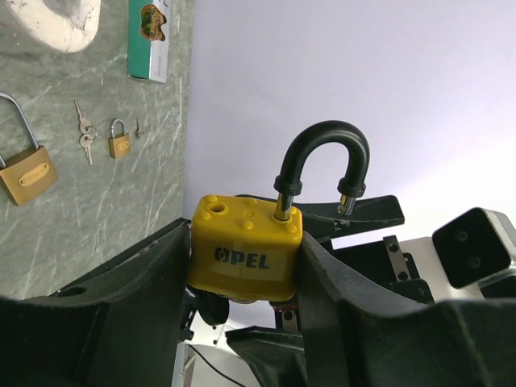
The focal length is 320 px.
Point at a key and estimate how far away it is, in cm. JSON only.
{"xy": [85, 124], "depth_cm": 41.8}
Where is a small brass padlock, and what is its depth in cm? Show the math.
Pixel: (121, 143)
Edges: (116, 118), (121, 157)
Size in pixels = √((121 − 116)² + (157 − 118)²) = 39 px
True size ≈ 5.8 cm
Depth = focal length × true size ÷ size in pixels = 320 × 5.8 ÷ 39 = 47.6 cm
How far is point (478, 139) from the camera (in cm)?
59.9
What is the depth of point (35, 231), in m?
0.38
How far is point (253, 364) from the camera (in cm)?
14.9
